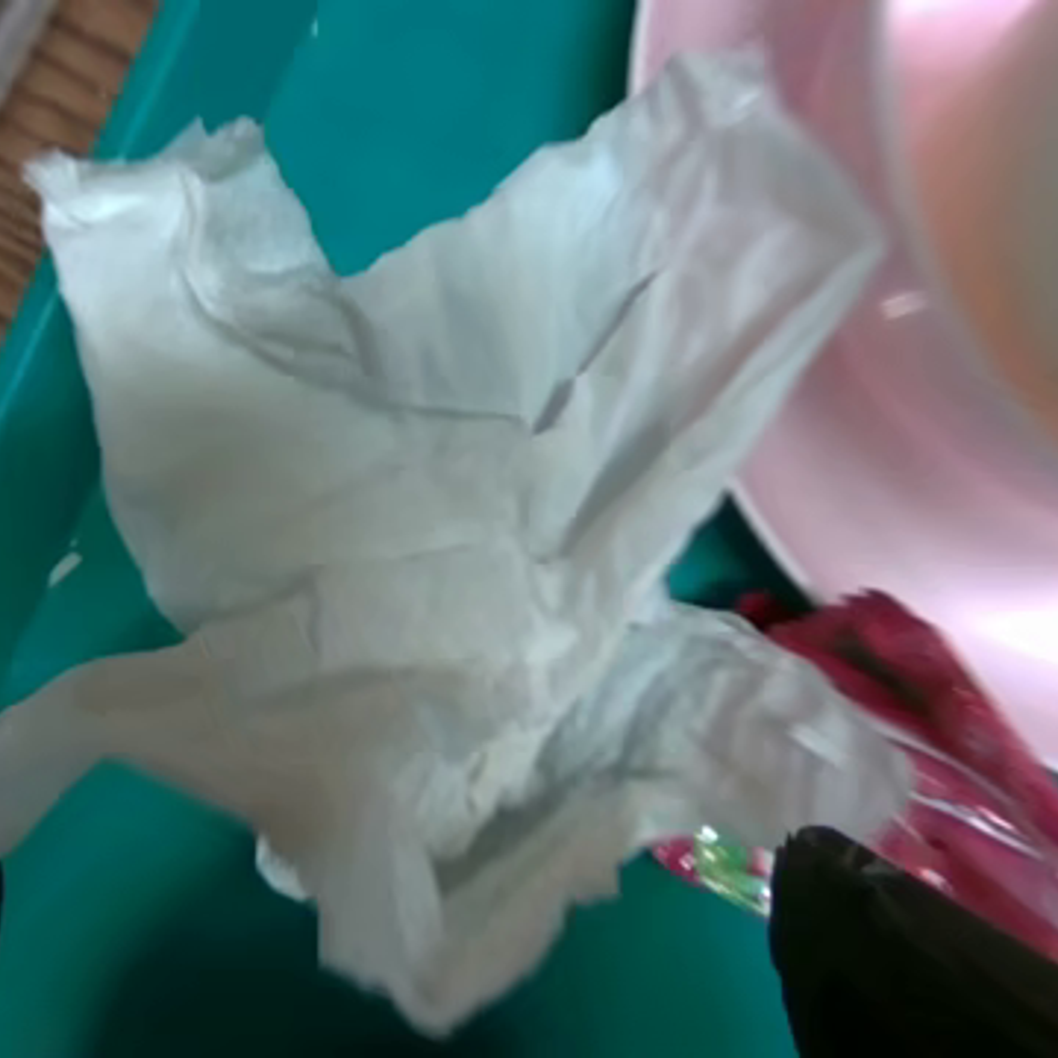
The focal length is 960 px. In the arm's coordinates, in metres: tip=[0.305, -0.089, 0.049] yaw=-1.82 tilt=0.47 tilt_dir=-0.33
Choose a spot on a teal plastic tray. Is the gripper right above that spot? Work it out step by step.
Teal plastic tray: at (409, 92)
Going straight down, the gripper lands at: (378, 847)
Offset right in the image ≈ 0.005 m
Offset up in the image ≈ 0.101 m
Image right, in the arm's axes = (cos(yaw), sin(yaw)) = (cos(-1.82), sin(-1.82)) = (-0.247, -0.969)
Image up, in the arm's axes = (-sin(yaw), cos(yaw)) = (0.969, -0.247)
Move = offset right * image right + offset up * image up = 0.005 * (-0.247, -0.969) + 0.101 * (0.969, -0.247) = (0.097, -0.030) m
Goal = tip + move = (0.305, -0.089) + (0.097, -0.030) = (0.402, -0.119) m
Length of the move = sqrt(0.097^2 + (-0.030)^2) = 0.102 m
Lined up (within 0.02 m)? 0.102 >= 0.02, so no
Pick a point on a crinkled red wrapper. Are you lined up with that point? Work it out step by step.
Crinkled red wrapper: at (991, 839)
Going straight down, the gripper lands at: (378, 847)
Offset right in the image ≈ 0.079 m
Offset up in the image ≈ -0.005 m
Image right, in the arm's axes = (cos(yaw), sin(yaw)) = (cos(-1.82), sin(-1.82)) = (-0.247, -0.969)
Image up, in the arm's axes = (-sin(yaw), cos(yaw)) = (0.969, -0.247)
Move = offset right * image right + offset up * image up = 0.079 * (-0.247, -0.969) + (-0.005) * (0.969, -0.247) = (-0.024, -0.075) m
Goal = tip + move = (0.305, -0.089) + (-0.024, -0.075) = (0.281, -0.164) m
Length of the move = sqrt((-0.024)^2 + (-0.075)^2) = 0.079 m
Lined up (within 0.02 m)? 0.079 >= 0.02, so no
